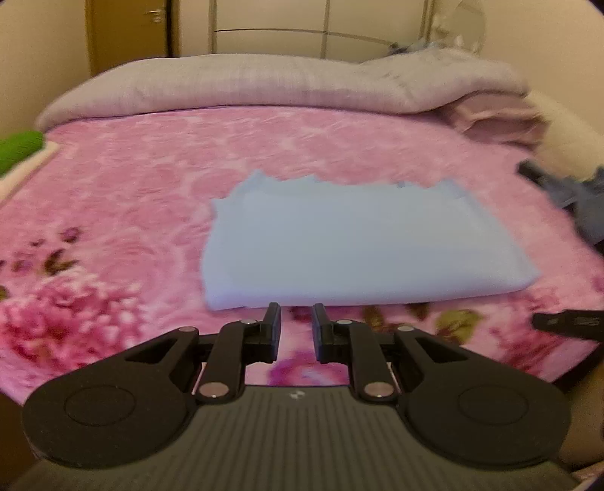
<question>What distance is the light blue garment at (355, 242) from the camera at? Tell me briefly.</question>
<answer>I'd say 13 inches.</answer>
<question>Work out how far the spot at (403, 380) is from the spot at (330, 59). Tell me briefly.</question>
<answer>It comes to 90 inches.</answer>
<question>From where this photo was taken, how far away is the rolled grey quilt at (264, 87)? Tell me briefly.</question>
<answer>Its depth is about 31 inches.</answer>
<question>how far away is the pink flowered bedspread at (125, 212) from the rolled grey quilt at (264, 87)
Tell me briefly.</question>
<answer>It comes to 24 inches.</answer>
<question>What's the z-distance of the pink flowered bedspread at (125, 212) from the camera? Tell me briefly.</question>
<answer>It's 16 inches away.</answer>
<question>Say how far the light blue garment at (355, 242) is from the spot at (108, 67). Tell me briefly.</question>
<answer>It comes to 97 inches.</answer>
<question>Nearer to camera: the spot at (330, 59), or the spot at (461, 151)? Tell me briefly.</question>
<answer>Should be the spot at (461, 151).</answer>
